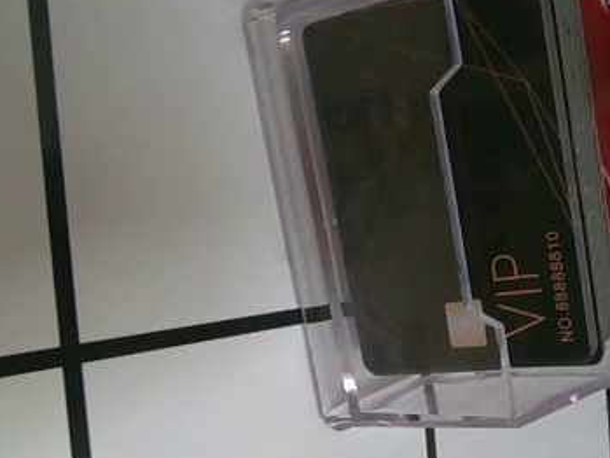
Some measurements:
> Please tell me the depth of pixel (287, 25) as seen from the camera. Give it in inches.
6.8 in.
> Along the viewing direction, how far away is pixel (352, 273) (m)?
0.170 m.
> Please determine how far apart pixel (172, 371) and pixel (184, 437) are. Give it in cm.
1.5 cm.
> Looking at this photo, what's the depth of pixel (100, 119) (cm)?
14.4 cm.
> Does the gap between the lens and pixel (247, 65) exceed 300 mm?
No.
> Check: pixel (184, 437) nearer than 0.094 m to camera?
No.
